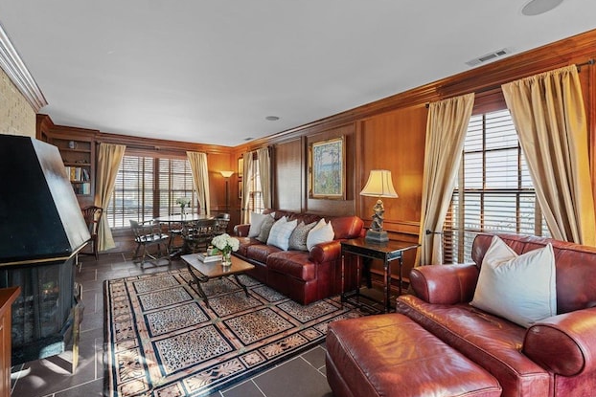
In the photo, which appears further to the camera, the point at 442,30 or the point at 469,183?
the point at 469,183

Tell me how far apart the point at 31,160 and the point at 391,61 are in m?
3.05

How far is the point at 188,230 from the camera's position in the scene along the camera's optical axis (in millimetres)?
5212

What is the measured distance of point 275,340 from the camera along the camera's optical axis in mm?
2460

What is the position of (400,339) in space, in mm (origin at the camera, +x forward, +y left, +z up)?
(1569, -584, -807)

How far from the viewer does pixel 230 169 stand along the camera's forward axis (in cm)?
750

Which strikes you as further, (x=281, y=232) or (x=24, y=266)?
(x=281, y=232)

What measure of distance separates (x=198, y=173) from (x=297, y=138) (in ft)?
10.1

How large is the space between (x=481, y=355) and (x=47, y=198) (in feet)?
9.85

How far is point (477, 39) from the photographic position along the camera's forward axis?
2.15 m

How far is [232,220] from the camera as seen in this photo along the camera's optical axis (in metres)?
7.50

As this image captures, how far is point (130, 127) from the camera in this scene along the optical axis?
514 centimetres

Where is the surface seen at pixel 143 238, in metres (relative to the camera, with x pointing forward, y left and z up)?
(4.94, 2.78, -0.72)

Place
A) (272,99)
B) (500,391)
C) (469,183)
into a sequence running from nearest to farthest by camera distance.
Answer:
1. (500,391)
2. (469,183)
3. (272,99)

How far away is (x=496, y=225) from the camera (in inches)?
105

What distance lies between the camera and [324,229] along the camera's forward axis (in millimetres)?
3553

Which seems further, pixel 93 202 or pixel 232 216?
pixel 232 216

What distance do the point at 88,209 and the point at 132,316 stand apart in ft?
11.3

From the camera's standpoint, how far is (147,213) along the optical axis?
6377 millimetres

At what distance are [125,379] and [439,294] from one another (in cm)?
237

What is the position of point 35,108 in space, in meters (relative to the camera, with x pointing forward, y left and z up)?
(3.68, 3.51, 1.20)

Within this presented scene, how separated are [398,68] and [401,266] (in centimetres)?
211

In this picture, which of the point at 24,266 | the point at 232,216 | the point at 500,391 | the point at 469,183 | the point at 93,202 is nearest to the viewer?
the point at 500,391
